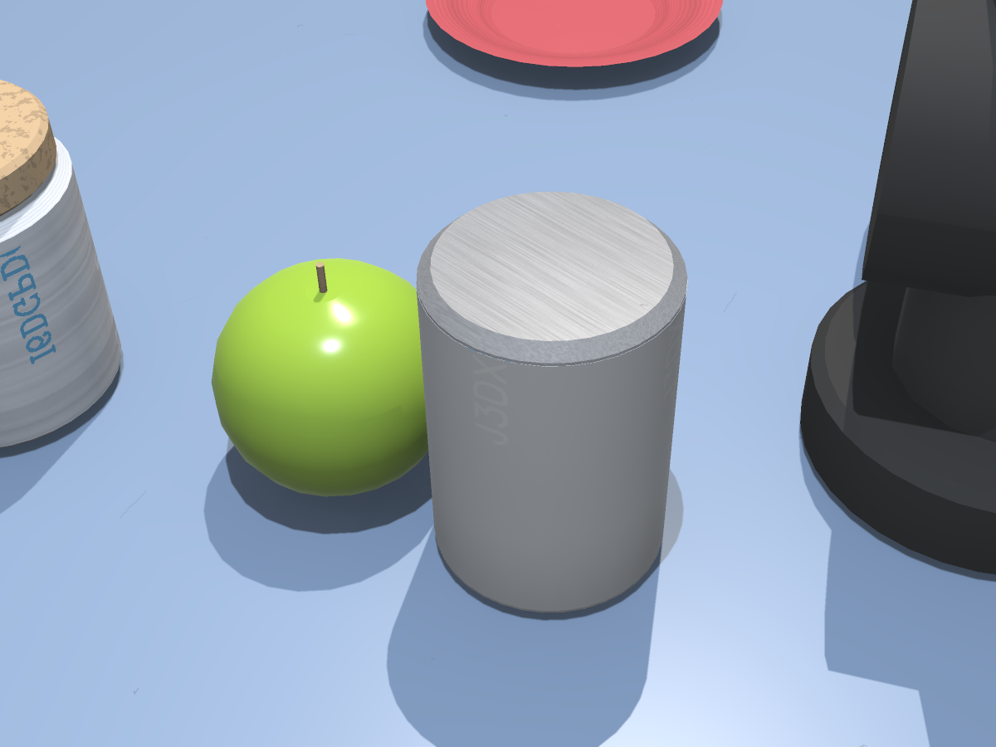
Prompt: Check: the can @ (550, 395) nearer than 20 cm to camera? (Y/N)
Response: N.

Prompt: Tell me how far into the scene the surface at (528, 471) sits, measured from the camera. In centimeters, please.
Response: 37.4 cm.

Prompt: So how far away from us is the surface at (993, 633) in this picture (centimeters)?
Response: 41.1 cm.

